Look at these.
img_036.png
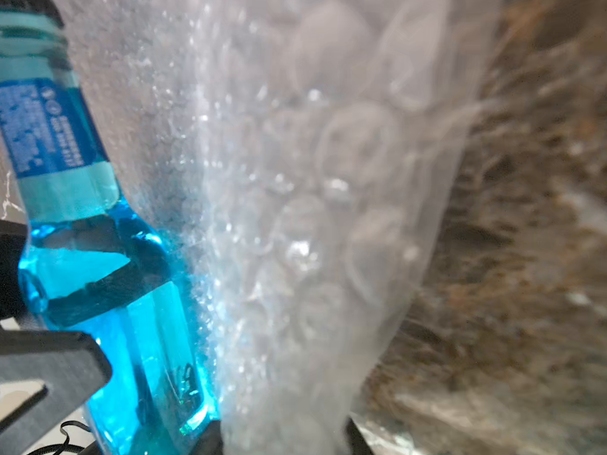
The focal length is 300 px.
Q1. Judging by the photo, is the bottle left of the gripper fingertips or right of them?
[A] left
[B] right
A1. A

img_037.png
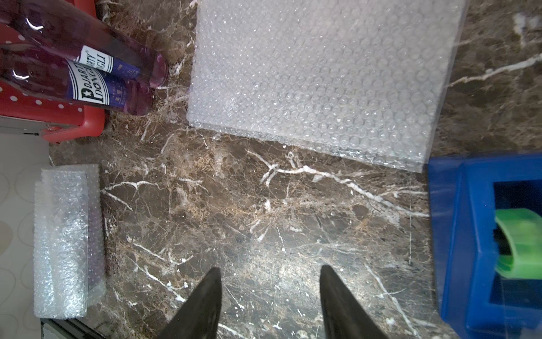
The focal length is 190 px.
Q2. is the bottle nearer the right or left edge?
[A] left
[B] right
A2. A

